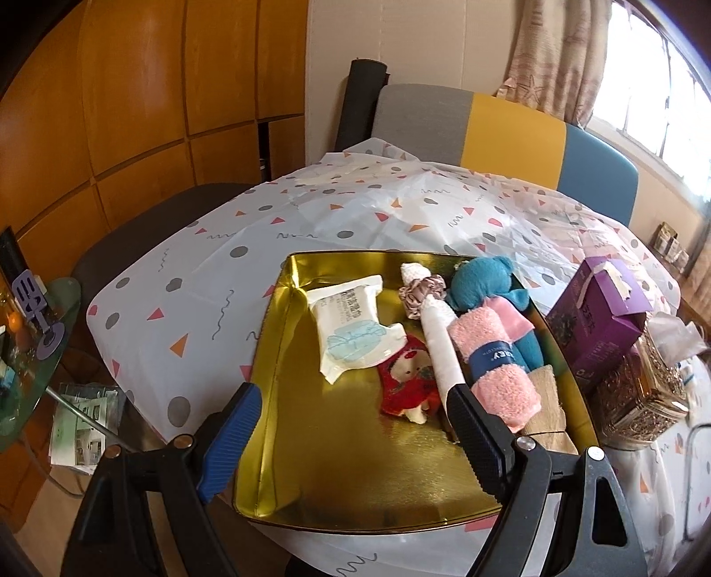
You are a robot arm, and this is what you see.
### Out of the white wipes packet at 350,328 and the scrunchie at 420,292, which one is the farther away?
The scrunchie.

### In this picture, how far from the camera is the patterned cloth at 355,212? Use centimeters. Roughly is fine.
It's roughly 49 cm from the lens.

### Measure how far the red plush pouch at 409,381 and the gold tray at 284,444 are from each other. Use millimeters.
About 113 mm apart.

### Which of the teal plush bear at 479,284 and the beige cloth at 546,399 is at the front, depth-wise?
Looks like the beige cloth.

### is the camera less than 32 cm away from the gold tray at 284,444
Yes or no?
Yes.

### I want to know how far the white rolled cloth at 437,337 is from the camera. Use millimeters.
It's about 206 mm away.

